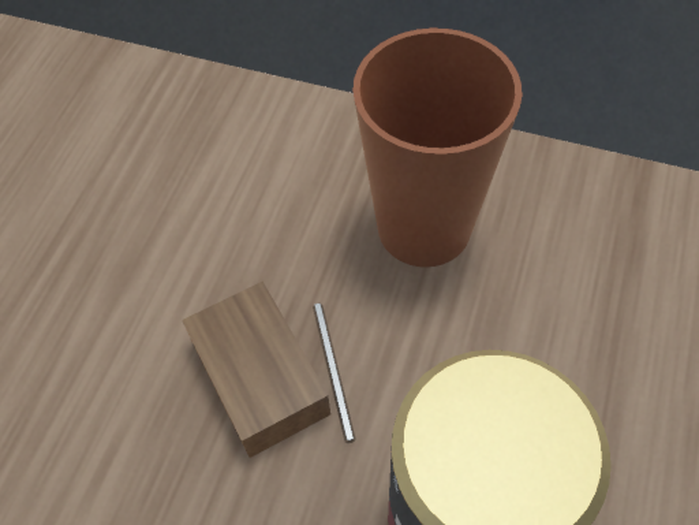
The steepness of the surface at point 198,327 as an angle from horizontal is 0°.
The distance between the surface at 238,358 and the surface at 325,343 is 1.9 in.
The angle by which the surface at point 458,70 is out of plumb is 6°.
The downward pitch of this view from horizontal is 59°.
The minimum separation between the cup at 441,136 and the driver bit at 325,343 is 1.9 in.
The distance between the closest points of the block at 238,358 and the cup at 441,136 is 2.7 in.
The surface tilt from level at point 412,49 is 84°.
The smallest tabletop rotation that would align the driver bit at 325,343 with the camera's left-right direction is 77°.
